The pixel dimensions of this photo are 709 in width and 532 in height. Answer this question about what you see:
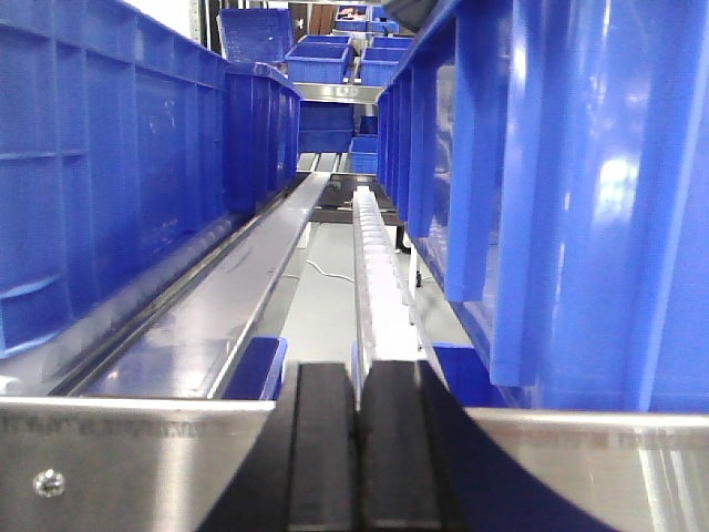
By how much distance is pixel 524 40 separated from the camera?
196mm

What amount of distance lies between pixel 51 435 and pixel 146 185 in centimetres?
21.5

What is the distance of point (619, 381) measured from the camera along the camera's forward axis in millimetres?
195

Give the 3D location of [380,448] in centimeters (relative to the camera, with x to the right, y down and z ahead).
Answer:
(0.4, 3.0, 8.2)

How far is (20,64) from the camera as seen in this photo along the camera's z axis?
22.6 cm

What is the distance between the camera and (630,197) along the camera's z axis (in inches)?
7.00

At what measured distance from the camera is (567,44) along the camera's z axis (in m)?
0.18

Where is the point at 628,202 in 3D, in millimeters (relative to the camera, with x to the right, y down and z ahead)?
(89, -15, 178)

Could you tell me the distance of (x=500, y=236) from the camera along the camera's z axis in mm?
213

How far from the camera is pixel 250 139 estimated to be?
637mm

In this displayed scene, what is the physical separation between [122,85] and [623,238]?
27.3 cm

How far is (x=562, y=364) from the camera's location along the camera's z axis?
0.20 meters

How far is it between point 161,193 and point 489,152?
25.1 cm

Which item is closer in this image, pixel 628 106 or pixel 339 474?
pixel 339 474

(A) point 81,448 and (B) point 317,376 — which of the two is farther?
(A) point 81,448

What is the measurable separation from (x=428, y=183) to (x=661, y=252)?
0.27 m

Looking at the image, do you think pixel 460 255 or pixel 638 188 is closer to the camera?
pixel 638 188
